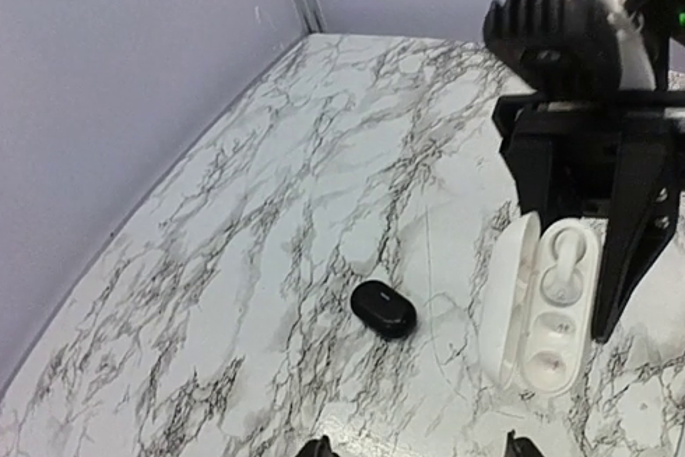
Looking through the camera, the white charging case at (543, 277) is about 17.0 cm away.
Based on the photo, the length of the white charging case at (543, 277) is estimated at 6.3 cm.
